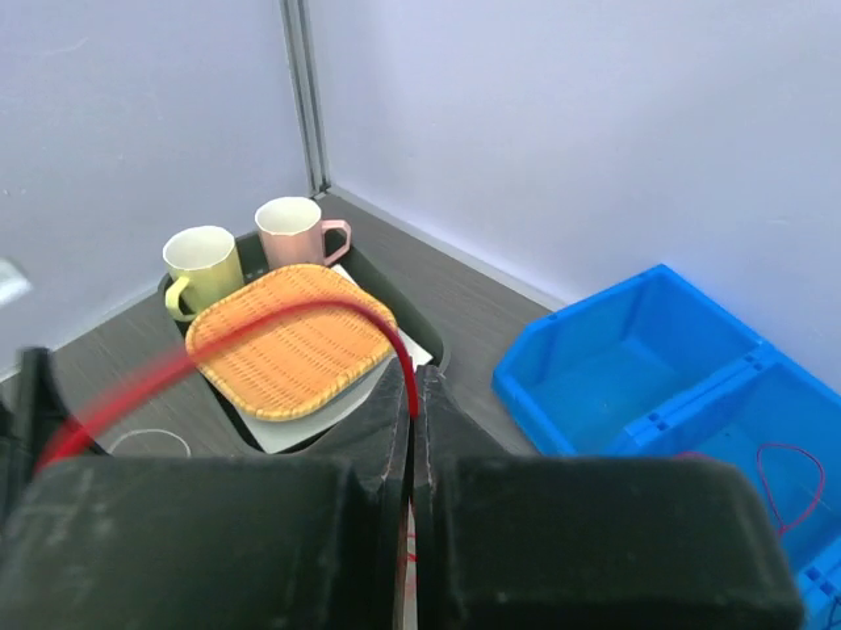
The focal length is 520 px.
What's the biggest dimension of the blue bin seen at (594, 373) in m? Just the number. 0.248
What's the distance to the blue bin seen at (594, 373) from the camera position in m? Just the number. 0.623
